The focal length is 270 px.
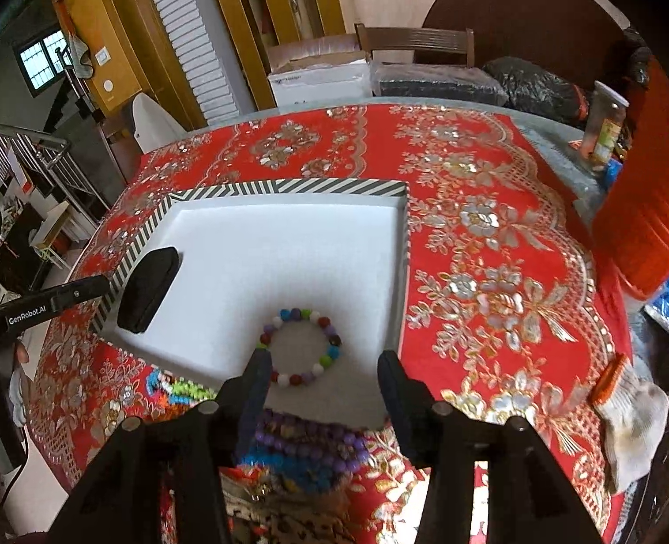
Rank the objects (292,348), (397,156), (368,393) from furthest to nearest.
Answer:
(397,156) > (292,348) > (368,393)

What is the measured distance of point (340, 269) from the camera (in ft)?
0.817

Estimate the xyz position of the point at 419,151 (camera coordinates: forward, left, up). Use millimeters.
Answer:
(353, -124, 176)

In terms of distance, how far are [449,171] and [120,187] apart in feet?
8.675

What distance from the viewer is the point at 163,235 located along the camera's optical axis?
32.7 centimetres

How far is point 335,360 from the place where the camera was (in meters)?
0.200

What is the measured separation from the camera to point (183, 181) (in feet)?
1.382

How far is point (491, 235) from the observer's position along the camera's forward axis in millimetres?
250

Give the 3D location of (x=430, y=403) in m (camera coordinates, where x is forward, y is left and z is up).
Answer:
(0.080, -0.033, -0.044)

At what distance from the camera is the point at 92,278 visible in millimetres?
167

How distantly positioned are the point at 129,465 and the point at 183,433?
2.1 centimetres

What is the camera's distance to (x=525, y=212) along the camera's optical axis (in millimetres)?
261

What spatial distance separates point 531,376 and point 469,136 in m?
0.373

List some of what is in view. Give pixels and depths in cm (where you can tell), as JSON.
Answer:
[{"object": "black cushion", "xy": [148, 290], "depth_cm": 24.8}, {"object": "bead bracelet", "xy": [302, 347]}]

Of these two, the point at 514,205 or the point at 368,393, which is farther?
the point at 514,205

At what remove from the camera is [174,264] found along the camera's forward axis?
0.908 feet

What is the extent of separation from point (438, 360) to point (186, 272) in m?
0.277

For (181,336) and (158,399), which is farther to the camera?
(181,336)
